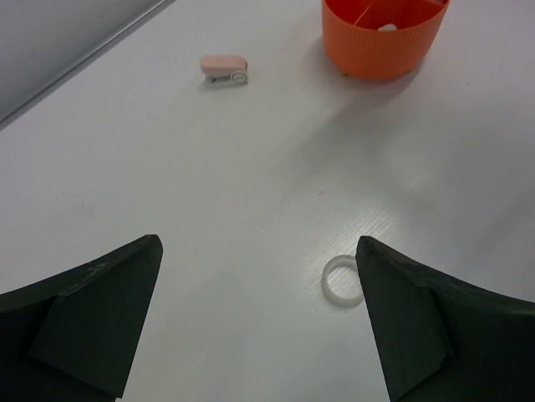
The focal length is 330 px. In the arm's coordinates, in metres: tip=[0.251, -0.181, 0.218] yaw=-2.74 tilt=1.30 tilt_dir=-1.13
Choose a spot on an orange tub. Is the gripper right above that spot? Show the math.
Orange tub: at (384, 43)
Going straight down, the gripper lands at: (294, 302)
Error right in the image ≈ 0.123 m
Error up in the image ≈ 0.285 m
Image right, in the arm's axes = (cos(yaw), sin(yaw)) = (cos(-2.74), sin(-2.74)) = (-0.920, -0.391)
Image up, in the arm's axes = (-sin(yaw), cos(yaw)) = (0.391, -0.920)
Move = error right × image right + error up × image up = 0.123 × (-0.920, -0.391) + 0.285 × (0.391, -0.920) = (-0.002, -0.310) m
Goal = tip + move = (0.251, -0.181) + (-0.002, -0.310) = (0.249, -0.491) m
Distance to move = √((-0.002)² + (-0.310)²) = 0.310 m
Lined up (within 0.02 m)? 0.310 ≥ 0.02, so no
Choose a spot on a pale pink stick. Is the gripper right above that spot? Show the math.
Pale pink stick: at (224, 69)
Going straight down, the gripper lands at: (294, 302)
Error right in the image ≈ -0.083 m
Error up in the image ≈ 0.306 m
Image right, in the arm's axes = (cos(yaw), sin(yaw)) = (cos(-2.74), sin(-2.74)) = (-0.920, -0.391)
Image up, in the arm's axes = (-sin(yaw), cos(yaw)) = (0.391, -0.920)
Move = error right × image right + error up × image up = -0.083 × (-0.920, -0.391) + 0.306 × (0.391, -0.920) = (0.196, -0.249) m
Goal = tip + move = (0.251, -0.181) + (0.196, -0.249) = (0.447, -0.430) m
Distance to move = √(0.196² + (-0.249)²) = 0.317 m
Lined up (within 0.02 m)? 0.317 ≥ 0.02, so no
